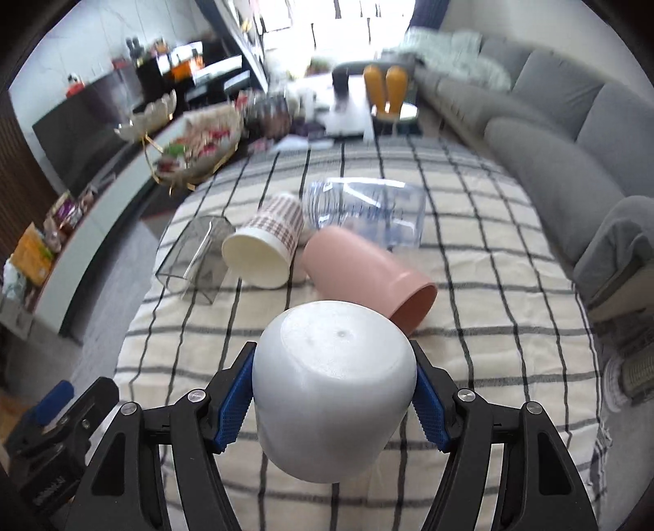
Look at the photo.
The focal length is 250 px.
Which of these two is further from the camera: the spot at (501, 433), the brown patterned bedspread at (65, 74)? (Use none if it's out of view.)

none

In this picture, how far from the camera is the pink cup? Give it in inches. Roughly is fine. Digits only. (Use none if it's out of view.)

7

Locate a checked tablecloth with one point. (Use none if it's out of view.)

(491, 327)

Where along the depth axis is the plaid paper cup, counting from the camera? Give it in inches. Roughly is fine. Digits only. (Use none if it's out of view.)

9

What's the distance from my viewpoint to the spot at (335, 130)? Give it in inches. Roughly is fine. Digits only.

25

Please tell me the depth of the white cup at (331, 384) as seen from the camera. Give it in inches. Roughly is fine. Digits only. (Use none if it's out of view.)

3

